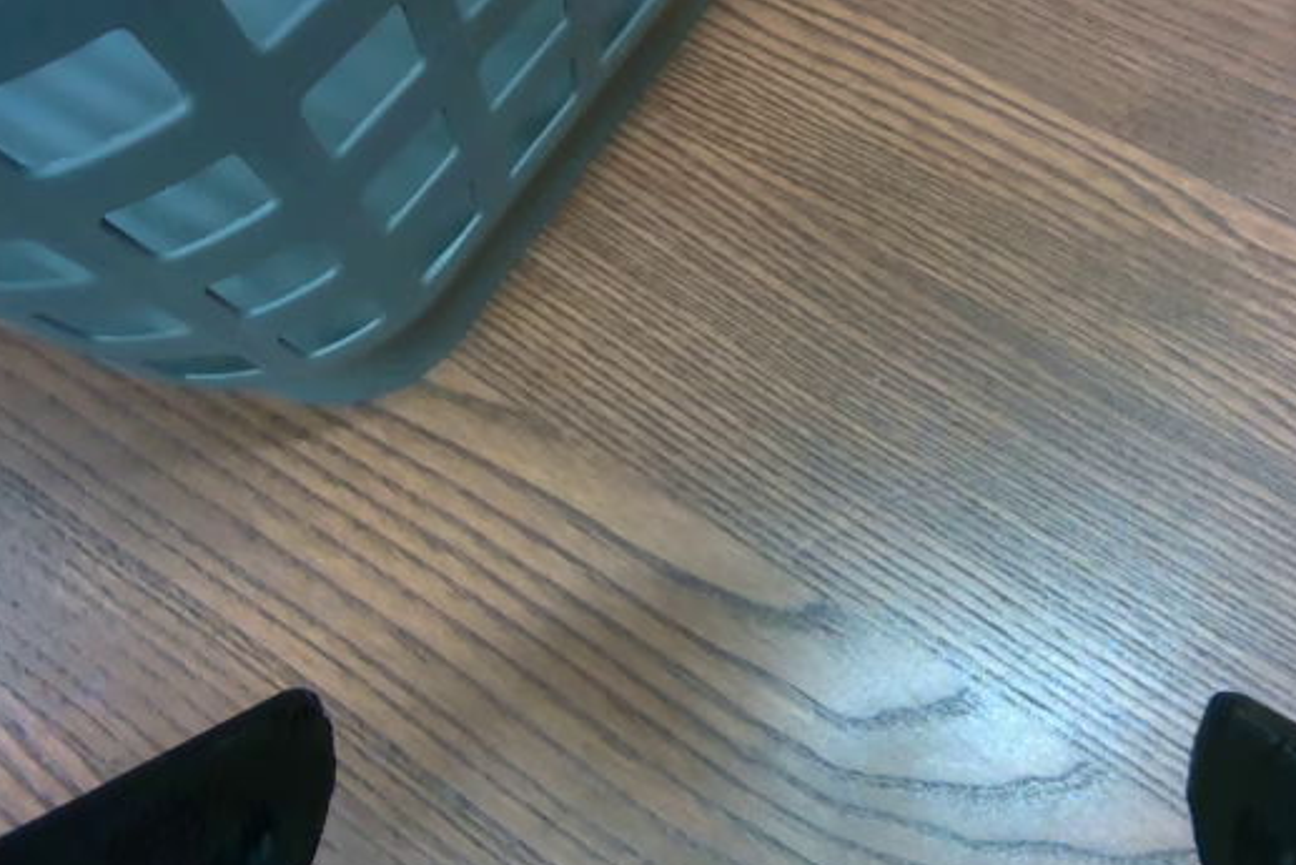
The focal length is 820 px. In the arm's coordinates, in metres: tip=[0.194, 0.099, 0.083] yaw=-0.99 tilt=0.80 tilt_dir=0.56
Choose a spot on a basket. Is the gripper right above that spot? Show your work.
Basket: at (364, 156)
Spot straight below the gripper: (737, 739)
Error right in the image ≈ -0.059 m
Error up in the image ≈ 0.085 m
Image right, in the arm's axes = (cos(yaw), sin(yaw)) = (cos(-0.99), sin(-0.99)) = (0.549, -0.836)
Image up, in the arm's axes = (-sin(yaw), cos(yaw)) = (0.836, 0.549)
Move = error right * image right + error up * image up = -0.059 * (0.549, -0.836) + 0.085 * (0.836, 0.549) = (0.039, 0.096) m
Target = tip + move = (0.194, 0.099) + (0.039, 0.096) = (0.233, 0.195) m
Distance to move = sqrt(0.039^2 + 0.096^2) = 0.104 m
Lined up (within 0.02 m)? 0.104 >= 0.02, so no
